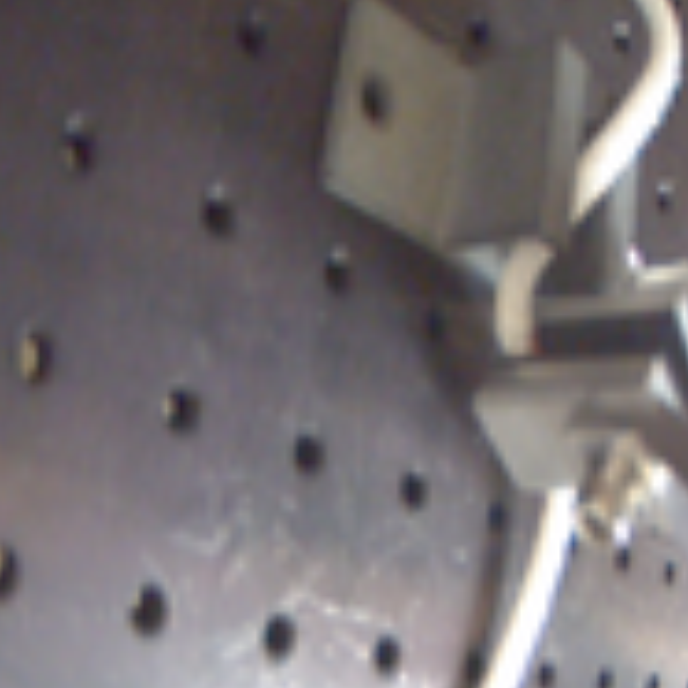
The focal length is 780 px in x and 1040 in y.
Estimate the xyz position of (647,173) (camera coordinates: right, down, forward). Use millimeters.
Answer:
(79, -34, 192)

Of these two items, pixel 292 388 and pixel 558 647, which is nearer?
pixel 292 388

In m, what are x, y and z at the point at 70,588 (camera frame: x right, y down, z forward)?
(-0.040, 0.027, 0.108)

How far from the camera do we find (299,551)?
0.428 feet

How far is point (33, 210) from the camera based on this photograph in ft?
0.346

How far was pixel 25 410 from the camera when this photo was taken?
10.5 cm

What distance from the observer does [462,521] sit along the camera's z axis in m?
0.152

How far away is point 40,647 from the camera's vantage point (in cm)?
10.5

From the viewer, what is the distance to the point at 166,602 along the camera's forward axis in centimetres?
11.6

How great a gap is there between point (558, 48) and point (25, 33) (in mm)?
88

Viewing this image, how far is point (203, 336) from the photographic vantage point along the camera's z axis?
12.1 centimetres

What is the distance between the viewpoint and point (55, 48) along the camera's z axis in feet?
0.352

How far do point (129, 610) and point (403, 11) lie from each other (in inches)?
3.77

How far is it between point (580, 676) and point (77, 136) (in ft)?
0.469

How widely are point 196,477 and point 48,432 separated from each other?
2.4cm

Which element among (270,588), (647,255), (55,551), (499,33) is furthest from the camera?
(647,255)

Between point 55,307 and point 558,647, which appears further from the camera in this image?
point 558,647

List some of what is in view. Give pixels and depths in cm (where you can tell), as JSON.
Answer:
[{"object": "fixture", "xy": [425, 114], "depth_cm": 14.3}, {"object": "cable", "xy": [528, 632]}]
